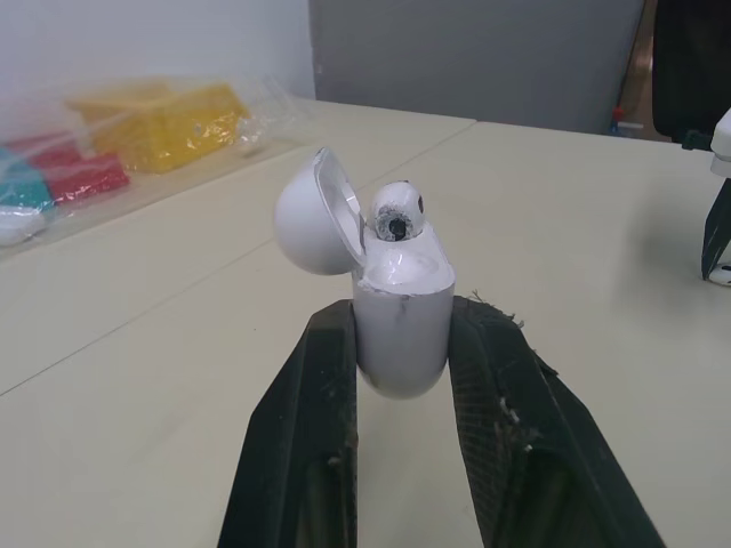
am i right that the surface at (166, 313) is further from camera than the case lid @ (305, 211)
Yes or no?
Answer:
Yes
Camera distance of the surface at (663, 299)? Give it in meters.
Answer:
0.266 m
Give the depth of the white earbud case @ (401, 309) relative to the camera. Give it in meters.
Answer:
0.079 m
